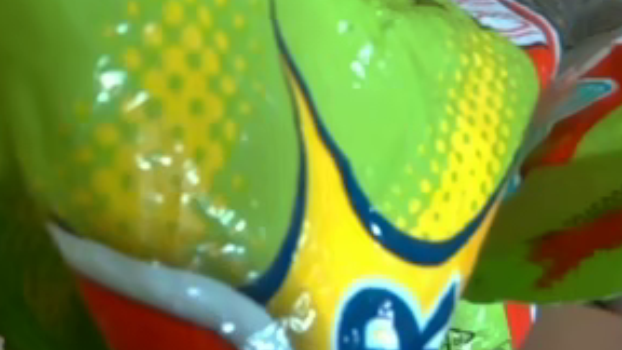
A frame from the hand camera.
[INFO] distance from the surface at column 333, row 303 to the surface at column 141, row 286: 1.7 cm
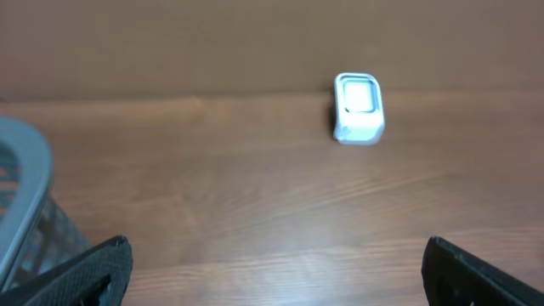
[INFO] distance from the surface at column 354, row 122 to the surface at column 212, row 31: 32.9 cm
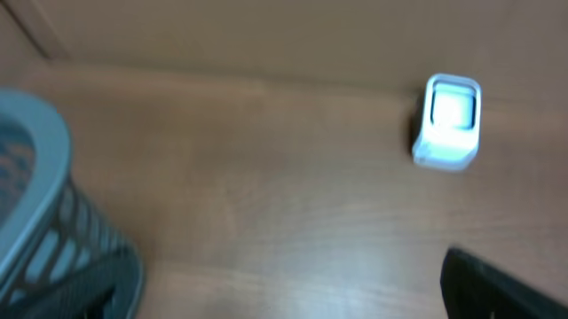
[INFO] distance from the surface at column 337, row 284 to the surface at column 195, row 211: 23.7 cm
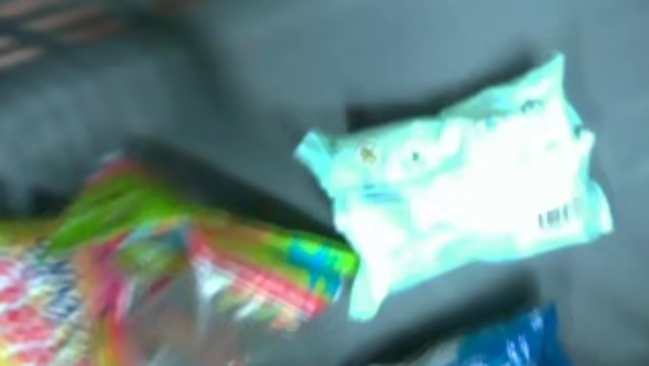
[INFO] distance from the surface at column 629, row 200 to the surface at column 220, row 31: 20.1 cm
